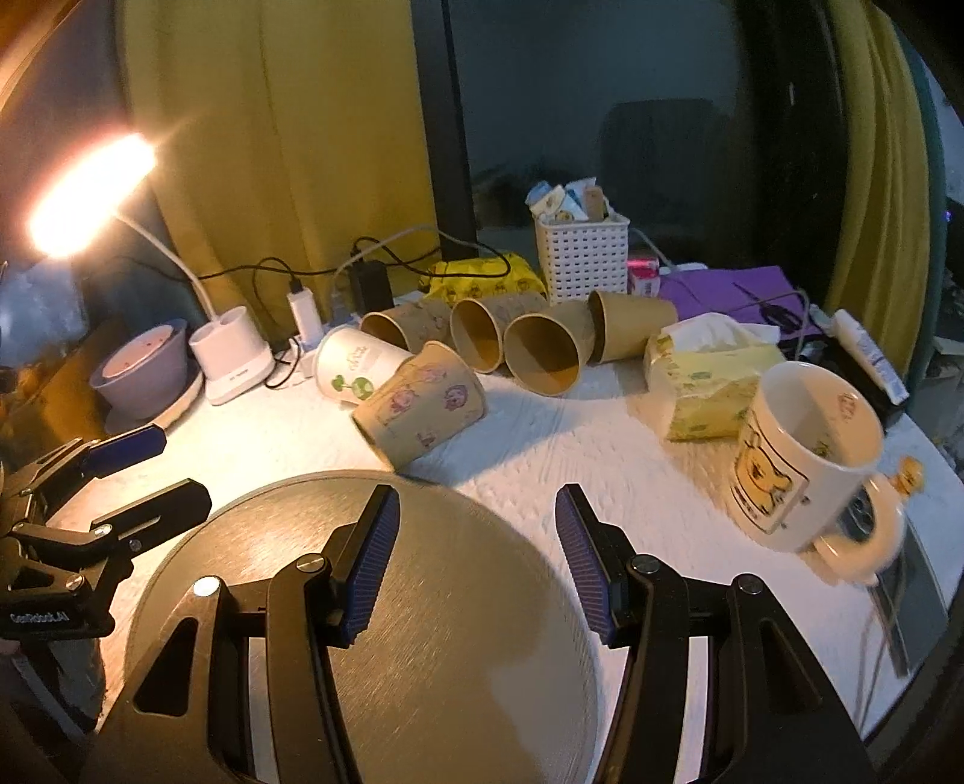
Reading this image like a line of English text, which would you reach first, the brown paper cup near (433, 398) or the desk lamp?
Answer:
the desk lamp
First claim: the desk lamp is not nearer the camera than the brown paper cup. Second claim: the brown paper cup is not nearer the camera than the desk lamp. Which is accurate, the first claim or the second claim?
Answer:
the first claim
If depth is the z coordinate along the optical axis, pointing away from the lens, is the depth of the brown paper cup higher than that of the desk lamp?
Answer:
no
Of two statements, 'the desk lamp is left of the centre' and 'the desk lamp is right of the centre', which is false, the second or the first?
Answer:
the second
